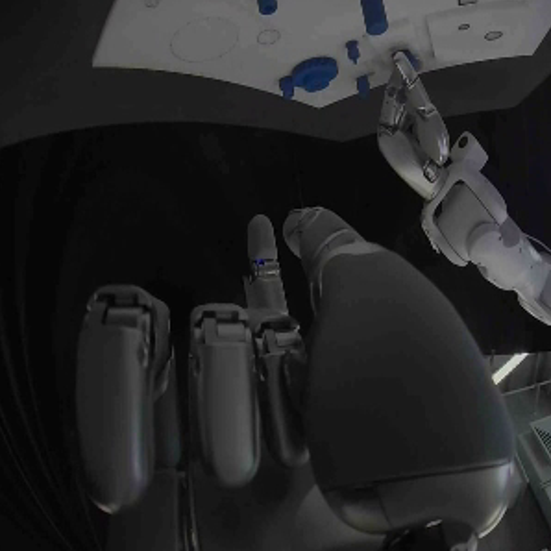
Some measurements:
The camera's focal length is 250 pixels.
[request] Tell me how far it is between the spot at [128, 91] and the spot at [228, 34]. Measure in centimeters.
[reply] About 13.0 centimetres
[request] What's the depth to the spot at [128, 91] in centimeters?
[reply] About 23.1 centimetres
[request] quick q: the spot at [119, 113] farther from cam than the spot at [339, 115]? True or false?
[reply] False
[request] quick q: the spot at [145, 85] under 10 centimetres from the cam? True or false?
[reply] False
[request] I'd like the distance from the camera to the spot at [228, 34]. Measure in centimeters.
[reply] About 18.9 centimetres
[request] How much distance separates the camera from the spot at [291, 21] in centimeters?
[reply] About 18.6 centimetres
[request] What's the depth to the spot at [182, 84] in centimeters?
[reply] About 25.7 centimetres
